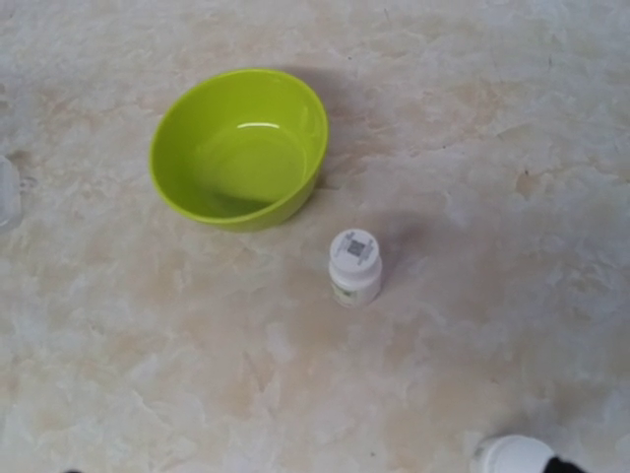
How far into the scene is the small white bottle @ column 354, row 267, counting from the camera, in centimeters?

25.5 centimeters

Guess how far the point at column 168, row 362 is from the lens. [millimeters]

300 millimeters

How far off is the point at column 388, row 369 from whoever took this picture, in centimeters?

27.9 centimeters

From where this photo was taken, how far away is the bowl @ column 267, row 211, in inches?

10.8 inches

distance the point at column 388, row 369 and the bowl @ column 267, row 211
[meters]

0.112 meters

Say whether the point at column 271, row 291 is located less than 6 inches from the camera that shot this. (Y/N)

N

